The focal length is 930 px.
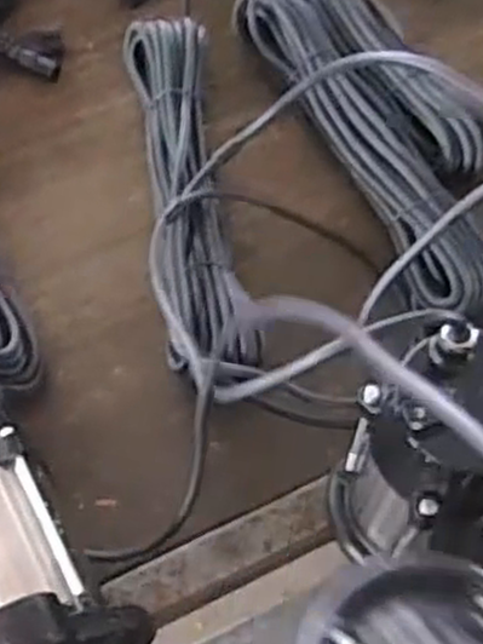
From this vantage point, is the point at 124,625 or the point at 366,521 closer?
the point at 124,625

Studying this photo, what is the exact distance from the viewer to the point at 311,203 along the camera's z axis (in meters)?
0.844

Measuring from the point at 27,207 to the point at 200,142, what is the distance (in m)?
0.159

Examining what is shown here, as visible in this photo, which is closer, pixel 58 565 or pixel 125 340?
pixel 58 565

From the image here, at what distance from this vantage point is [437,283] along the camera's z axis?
72.7 cm

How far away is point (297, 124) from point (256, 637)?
17.73 inches

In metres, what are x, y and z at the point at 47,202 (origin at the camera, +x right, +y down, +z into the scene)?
(-0.166, -0.102, 0.803)

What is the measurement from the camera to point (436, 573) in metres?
0.456

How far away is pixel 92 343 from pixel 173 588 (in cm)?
20.4

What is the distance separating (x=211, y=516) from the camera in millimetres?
654

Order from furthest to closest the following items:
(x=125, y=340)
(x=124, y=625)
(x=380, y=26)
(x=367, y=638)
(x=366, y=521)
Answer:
(x=380, y=26) → (x=125, y=340) → (x=366, y=521) → (x=124, y=625) → (x=367, y=638)

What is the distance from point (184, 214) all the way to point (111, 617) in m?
0.327

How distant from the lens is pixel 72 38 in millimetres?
877

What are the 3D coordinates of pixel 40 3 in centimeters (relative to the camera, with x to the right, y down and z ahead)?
(-18.8, -29.7, 89.0)

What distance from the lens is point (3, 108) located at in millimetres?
841

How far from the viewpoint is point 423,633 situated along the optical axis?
1.497 ft

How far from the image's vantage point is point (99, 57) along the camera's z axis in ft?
2.832

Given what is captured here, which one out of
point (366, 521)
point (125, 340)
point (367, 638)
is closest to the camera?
point (367, 638)

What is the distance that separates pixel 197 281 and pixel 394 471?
0.803 feet

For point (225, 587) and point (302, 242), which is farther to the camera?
point (302, 242)

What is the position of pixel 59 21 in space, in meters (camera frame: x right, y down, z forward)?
(-0.169, -0.278, 0.882)

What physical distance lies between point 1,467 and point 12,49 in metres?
0.408

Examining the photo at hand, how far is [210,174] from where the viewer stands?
75.5 centimetres
